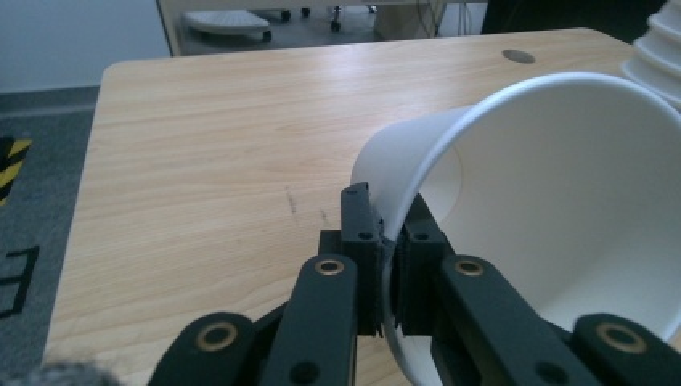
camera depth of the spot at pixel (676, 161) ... 10.3 cm.
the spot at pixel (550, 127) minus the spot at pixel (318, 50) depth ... -33.1 cm.
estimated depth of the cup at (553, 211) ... 16.5 cm.
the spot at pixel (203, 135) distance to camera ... 31.8 cm.
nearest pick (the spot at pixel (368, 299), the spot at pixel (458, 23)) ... The spot at pixel (368, 299).
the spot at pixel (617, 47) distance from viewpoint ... 56.7 cm.
